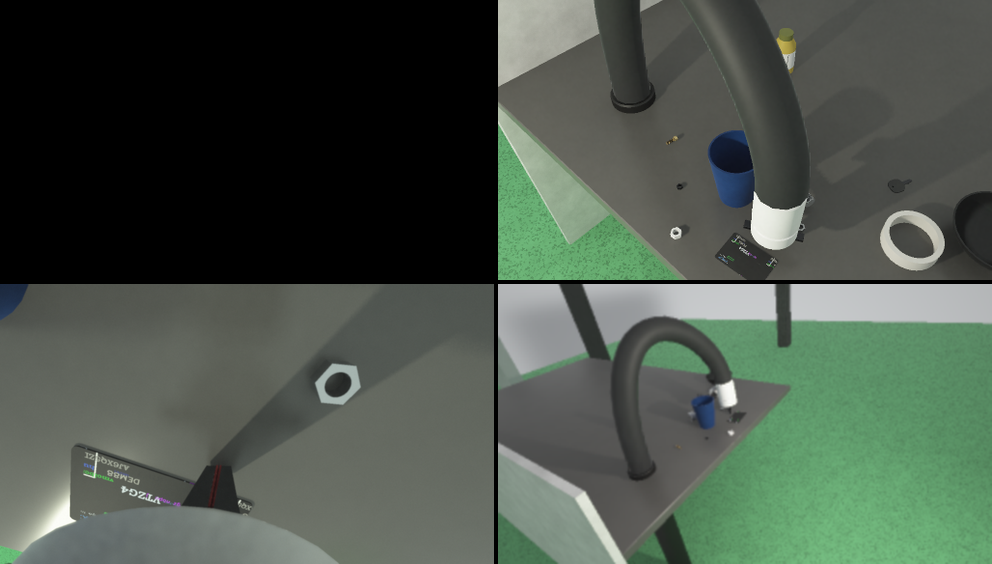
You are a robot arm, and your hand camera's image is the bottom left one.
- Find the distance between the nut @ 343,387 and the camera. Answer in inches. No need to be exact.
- Around 3 in.
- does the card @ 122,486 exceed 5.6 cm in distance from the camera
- yes
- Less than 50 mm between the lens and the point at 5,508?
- no
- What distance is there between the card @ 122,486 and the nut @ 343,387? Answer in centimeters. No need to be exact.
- About 11 cm.
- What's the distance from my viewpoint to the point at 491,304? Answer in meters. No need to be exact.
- Maybe 0.06 m.
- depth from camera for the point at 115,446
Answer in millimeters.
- 88 mm.
